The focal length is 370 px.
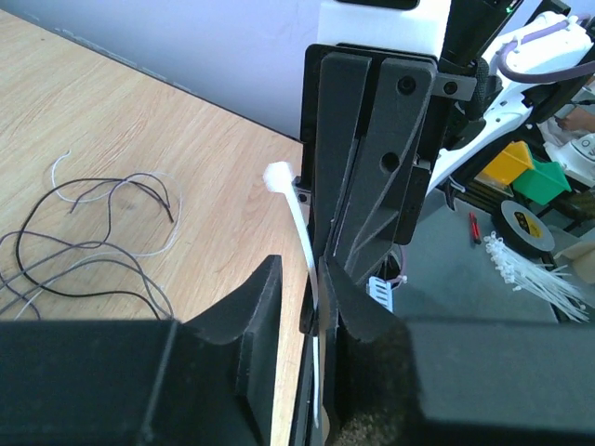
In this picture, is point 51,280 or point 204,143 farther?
point 204,143

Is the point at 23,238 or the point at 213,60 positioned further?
the point at 213,60

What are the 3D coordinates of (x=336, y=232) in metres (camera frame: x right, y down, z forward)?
(0.017, 0.004, 0.163)

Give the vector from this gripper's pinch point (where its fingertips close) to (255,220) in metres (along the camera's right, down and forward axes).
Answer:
(-0.058, -0.023, 0.405)

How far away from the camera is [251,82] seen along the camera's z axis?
0.723 metres

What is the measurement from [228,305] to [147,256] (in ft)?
1.292

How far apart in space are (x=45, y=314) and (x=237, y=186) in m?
0.313

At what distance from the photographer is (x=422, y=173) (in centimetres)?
18.7

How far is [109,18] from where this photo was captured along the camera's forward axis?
67.0cm

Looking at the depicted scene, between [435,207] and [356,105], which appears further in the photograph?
[435,207]

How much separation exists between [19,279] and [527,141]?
1.477 m

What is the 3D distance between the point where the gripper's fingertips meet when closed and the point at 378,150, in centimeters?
6.6

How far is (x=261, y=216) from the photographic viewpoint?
566mm

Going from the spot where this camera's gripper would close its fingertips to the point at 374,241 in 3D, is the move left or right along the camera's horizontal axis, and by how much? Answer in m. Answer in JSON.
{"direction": "right", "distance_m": 0.049}

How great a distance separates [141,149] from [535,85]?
1.752 feet

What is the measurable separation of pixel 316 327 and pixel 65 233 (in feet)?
1.262

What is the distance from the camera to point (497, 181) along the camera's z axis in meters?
1.002

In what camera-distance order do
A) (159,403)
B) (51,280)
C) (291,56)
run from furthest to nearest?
(291,56), (51,280), (159,403)

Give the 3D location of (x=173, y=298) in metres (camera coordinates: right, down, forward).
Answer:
(-0.146, 0.088, 0.427)

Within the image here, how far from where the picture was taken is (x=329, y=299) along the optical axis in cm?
9.6

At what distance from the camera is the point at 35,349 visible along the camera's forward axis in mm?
33

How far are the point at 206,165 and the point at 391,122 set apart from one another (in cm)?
47.3

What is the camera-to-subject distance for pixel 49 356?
0.033m

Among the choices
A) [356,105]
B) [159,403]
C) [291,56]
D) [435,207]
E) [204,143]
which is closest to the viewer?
[159,403]

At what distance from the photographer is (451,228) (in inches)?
29.77

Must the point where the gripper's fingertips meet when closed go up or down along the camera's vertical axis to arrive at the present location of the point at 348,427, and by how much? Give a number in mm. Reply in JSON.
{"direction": "down", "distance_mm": 23}

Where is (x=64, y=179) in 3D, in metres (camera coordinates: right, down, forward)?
(-0.302, -0.057, 0.467)
